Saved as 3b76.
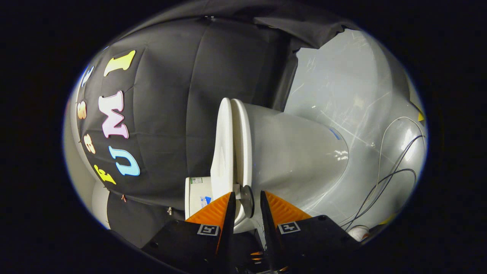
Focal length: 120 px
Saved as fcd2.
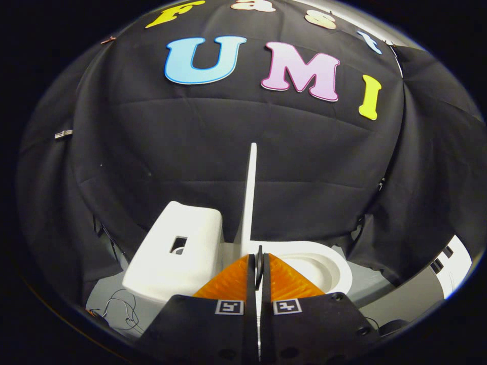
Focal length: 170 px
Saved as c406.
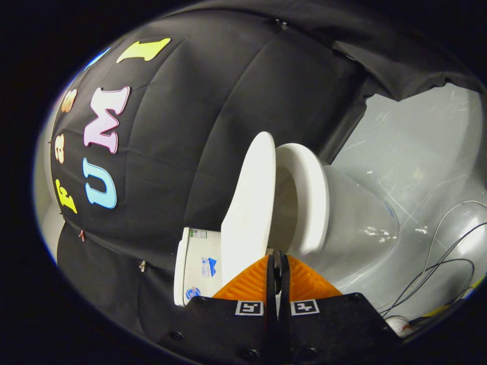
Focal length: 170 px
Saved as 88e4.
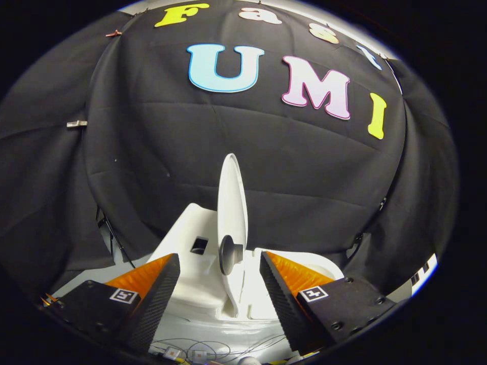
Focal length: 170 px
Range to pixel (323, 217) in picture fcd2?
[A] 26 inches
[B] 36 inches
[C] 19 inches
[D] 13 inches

B

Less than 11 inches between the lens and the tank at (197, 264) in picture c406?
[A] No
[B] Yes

A

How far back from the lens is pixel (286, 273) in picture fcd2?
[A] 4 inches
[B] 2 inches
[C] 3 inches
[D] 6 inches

A

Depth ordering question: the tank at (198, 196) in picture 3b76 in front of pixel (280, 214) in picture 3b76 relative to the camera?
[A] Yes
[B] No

B

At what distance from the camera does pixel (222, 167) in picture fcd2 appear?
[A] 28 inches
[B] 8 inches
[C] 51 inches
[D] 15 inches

A

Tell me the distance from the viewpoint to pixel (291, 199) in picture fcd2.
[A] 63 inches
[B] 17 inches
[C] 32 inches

C

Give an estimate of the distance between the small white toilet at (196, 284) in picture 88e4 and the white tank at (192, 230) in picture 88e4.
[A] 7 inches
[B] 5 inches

A

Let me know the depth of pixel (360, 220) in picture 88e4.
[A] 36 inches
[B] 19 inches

A

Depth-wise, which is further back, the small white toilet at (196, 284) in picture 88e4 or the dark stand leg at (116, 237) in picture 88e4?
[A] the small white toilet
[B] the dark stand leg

B

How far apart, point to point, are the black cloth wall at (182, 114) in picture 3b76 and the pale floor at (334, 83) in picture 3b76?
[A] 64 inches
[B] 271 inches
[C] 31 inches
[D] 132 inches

C

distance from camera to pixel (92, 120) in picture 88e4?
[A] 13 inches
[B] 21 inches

B

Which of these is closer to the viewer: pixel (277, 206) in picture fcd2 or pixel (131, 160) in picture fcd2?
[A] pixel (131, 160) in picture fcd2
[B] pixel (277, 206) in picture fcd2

A

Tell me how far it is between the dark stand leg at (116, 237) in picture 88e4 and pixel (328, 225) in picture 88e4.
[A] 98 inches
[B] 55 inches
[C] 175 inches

B

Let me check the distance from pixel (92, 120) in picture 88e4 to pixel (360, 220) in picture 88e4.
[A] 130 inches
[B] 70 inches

B

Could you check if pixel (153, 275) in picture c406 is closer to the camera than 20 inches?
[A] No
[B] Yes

A

